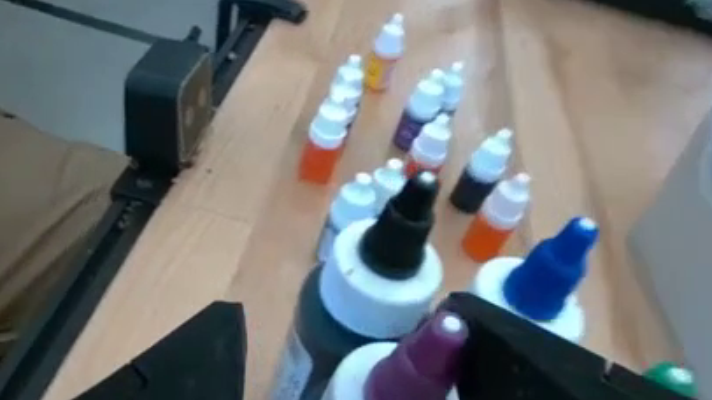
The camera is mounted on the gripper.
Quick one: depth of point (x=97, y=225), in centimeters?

23.6

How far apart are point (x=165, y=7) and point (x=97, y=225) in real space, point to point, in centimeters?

194.3

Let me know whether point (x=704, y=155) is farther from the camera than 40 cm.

Nope

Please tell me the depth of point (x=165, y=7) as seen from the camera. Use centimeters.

196.4

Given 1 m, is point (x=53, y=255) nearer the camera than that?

Yep

